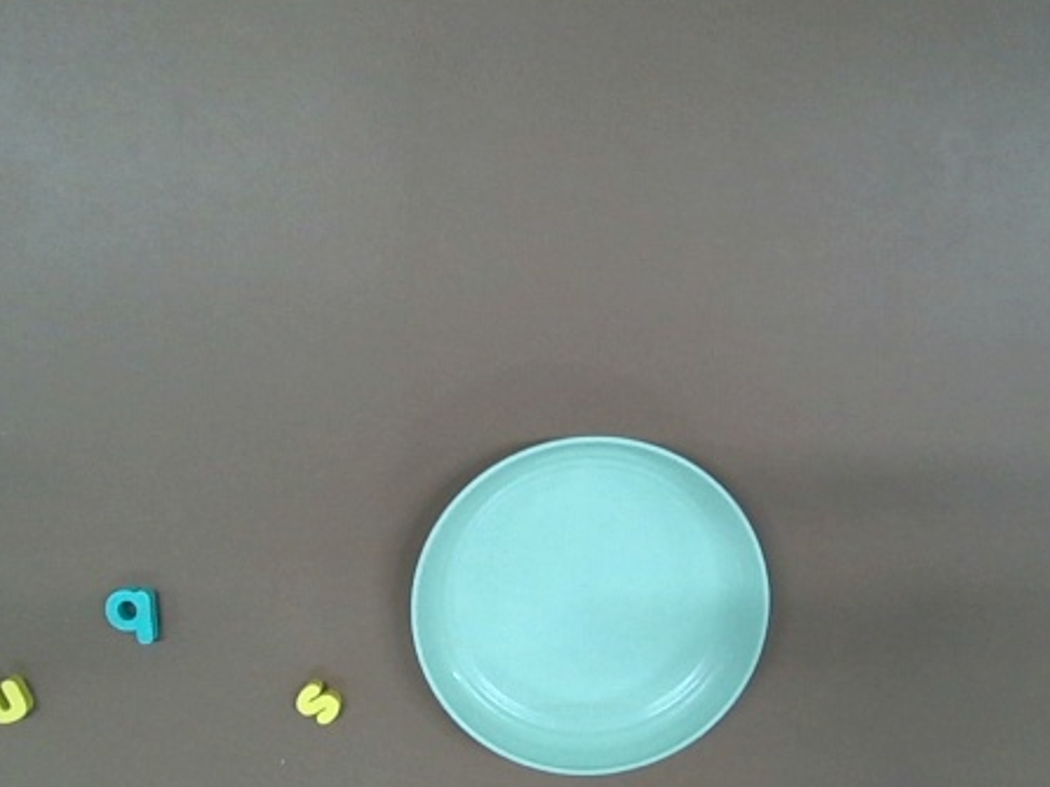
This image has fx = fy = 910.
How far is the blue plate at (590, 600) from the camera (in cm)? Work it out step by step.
Physical size ≈ 19.8 cm
Edges: (412, 606), (766, 606)
Apparent size = 766 − 412 = 354 px
Depth = focal length × physical size ÷ apparent size = 910 × 19.8 ÷ 354 = 50.9 cm
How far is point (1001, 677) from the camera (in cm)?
55.6
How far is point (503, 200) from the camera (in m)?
0.475
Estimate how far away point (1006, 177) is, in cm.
48.9
